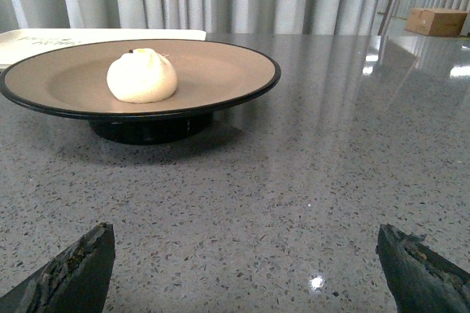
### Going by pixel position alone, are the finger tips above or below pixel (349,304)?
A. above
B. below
A. above

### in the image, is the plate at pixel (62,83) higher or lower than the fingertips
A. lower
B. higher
B. higher

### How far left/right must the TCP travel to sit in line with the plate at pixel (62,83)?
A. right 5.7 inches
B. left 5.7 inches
B. left 5.7 inches

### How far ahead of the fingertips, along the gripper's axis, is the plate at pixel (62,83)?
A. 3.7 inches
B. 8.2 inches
B. 8.2 inches

